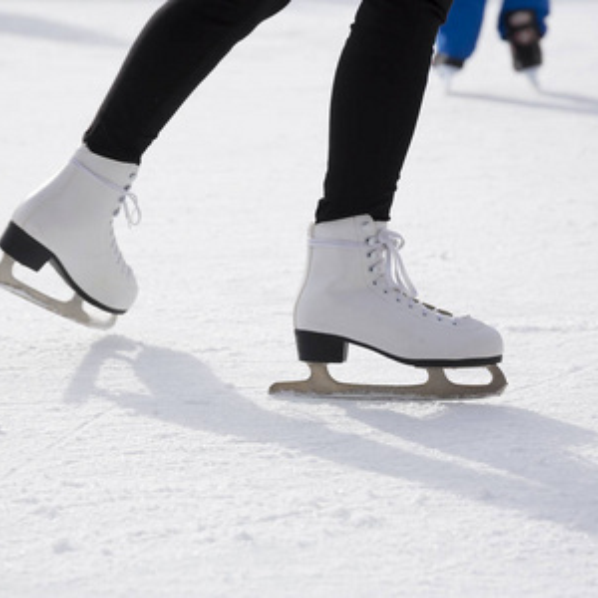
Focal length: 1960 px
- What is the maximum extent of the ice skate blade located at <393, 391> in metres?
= 0.28
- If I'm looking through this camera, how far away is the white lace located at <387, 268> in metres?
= 2.34
